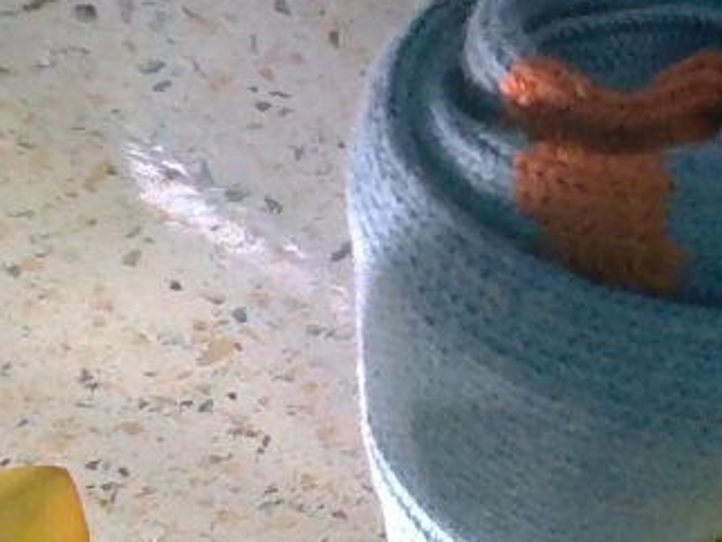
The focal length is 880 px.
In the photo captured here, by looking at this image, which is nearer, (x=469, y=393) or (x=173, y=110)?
(x=469, y=393)

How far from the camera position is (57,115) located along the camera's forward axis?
0.345 ft

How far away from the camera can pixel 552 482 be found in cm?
8.1

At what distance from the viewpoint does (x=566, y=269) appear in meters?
0.072

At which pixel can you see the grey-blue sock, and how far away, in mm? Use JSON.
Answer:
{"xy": [615, 402], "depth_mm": 73}

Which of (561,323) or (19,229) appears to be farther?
(19,229)

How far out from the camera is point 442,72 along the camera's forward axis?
0.082 metres

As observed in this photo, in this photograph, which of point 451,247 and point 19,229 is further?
point 19,229

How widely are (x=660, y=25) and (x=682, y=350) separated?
3.3cm

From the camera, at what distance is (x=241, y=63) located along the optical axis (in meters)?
0.103

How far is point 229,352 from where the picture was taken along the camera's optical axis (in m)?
0.131

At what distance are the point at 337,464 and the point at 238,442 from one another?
0.056 ft

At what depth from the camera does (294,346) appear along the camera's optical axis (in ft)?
0.431

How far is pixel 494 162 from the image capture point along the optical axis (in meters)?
0.074

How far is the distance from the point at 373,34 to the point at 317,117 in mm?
13

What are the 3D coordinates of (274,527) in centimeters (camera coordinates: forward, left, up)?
(15.7, 1.4, -4.4)

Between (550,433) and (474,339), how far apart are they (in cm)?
1.1

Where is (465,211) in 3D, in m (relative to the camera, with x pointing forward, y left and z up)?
(0.075, -0.009, 0.005)
